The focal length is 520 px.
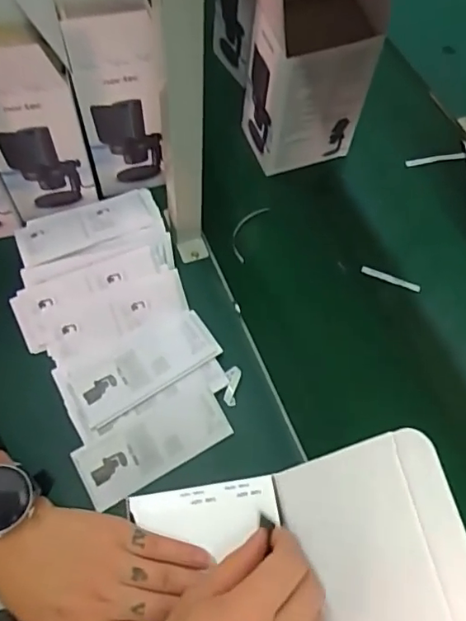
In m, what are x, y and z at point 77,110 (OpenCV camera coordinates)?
(-0.187, -0.240, 0.616)

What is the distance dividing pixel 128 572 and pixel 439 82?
110.1 centimetres

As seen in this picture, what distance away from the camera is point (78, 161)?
2.250ft

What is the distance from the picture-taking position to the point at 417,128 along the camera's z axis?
882 millimetres

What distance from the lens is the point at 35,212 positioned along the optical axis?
2.474ft

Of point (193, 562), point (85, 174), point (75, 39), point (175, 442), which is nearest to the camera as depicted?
point (193, 562)

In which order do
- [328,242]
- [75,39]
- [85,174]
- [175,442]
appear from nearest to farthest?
[75,39]
[175,442]
[85,174]
[328,242]

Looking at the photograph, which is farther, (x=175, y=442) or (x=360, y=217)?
(x=360, y=217)

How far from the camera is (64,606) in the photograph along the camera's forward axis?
356mm

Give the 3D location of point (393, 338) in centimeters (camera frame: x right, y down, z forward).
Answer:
(22.6, 3.9, 74.5)

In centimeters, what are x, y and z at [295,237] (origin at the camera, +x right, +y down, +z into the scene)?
(9.8, -11.3, 81.2)

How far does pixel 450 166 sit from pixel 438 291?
227 mm

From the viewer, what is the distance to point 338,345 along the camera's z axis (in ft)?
2.48

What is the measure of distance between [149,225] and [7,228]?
0.657 feet

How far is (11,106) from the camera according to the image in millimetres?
585

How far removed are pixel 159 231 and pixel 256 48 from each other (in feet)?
0.95

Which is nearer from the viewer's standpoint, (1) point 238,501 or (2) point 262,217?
(1) point 238,501

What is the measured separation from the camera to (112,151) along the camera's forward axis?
71.6 centimetres

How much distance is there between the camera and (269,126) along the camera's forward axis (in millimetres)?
777

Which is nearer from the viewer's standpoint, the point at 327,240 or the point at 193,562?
the point at 193,562

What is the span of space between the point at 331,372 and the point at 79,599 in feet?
1.53

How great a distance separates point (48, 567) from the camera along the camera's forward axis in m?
0.36

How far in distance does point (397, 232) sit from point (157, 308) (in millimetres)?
427
